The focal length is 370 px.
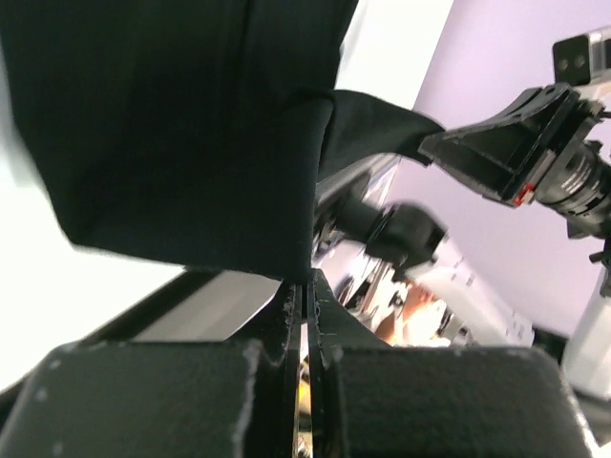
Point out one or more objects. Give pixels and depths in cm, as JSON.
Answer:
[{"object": "black t-shirt", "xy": [172, 124], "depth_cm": 20.9}]

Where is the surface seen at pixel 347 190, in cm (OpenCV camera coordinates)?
(6.1, -5.1, 54.8)

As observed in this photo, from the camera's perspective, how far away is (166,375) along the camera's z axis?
0.032 m

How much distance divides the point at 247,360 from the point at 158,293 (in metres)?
0.271

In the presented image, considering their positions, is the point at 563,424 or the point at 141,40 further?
the point at 141,40

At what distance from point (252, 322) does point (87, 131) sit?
0.133 meters

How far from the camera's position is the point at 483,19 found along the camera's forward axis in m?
0.610

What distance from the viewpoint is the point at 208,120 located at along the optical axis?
0.232 meters

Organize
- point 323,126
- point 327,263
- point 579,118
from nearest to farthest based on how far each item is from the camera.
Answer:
point 323,126, point 579,118, point 327,263

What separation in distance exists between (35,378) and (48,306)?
208 millimetres

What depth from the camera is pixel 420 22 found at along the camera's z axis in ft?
1.654

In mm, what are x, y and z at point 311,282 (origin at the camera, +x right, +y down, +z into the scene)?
(2, 19, 124)

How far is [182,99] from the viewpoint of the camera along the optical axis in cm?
20.8

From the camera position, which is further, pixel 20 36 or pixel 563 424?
pixel 20 36

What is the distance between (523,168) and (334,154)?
16.1 centimetres

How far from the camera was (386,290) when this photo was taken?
153.5cm

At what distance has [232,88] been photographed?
23.7cm

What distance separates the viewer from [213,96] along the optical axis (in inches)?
8.94
